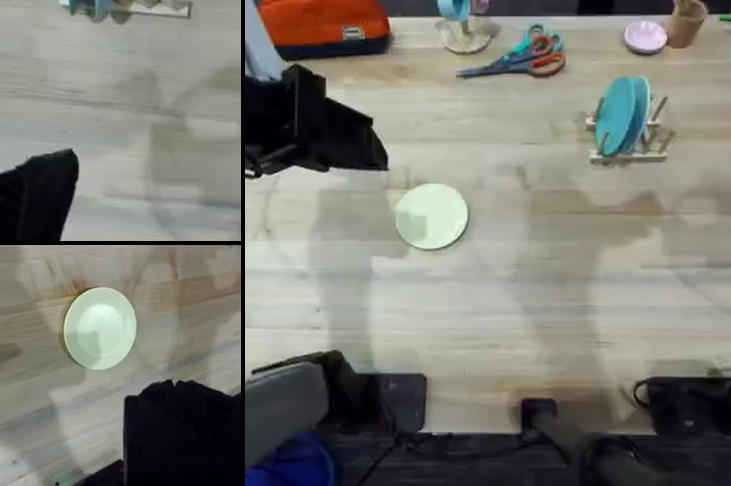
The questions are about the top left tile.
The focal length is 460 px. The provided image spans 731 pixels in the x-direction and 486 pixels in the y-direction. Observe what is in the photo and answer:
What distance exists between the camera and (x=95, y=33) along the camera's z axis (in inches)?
18.75

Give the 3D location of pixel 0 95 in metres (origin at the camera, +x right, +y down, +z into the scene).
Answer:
(-0.120, -0.025, 0.491)

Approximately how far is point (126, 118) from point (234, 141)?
11.2 cm

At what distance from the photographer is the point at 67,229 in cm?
48.7

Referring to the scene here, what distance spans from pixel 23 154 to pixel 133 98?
0.127 metres

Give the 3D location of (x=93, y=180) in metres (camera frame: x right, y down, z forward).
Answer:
(-0.027, 0.062, 0.482)

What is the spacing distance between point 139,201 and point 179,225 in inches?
1.87

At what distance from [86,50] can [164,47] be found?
0.078 meters

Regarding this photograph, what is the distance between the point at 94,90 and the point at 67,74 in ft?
0.104

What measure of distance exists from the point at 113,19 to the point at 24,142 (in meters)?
0.154

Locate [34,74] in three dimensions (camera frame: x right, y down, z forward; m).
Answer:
(-0.085, -0.047, 0.486)

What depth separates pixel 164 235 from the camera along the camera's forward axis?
0.475m

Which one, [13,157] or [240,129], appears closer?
[240,129]

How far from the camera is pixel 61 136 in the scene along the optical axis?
48.5 centimetres

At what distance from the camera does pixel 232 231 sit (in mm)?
465

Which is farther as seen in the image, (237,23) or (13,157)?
(13,157)

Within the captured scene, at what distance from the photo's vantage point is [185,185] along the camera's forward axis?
1.542ft

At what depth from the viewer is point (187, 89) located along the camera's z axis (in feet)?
1.529

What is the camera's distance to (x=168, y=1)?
455 millimetres

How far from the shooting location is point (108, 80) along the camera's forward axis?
47.6 cm
